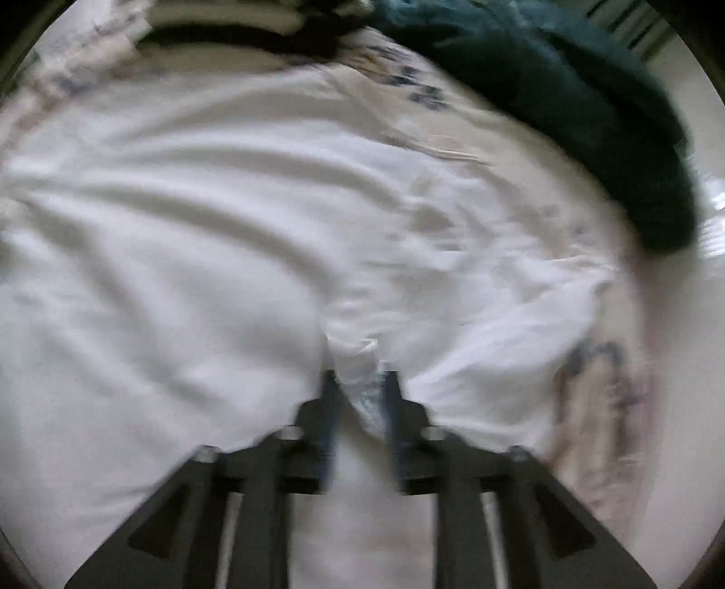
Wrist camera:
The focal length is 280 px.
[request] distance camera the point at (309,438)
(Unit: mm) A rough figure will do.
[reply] About 75 mm.
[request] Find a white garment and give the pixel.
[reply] (181,226)
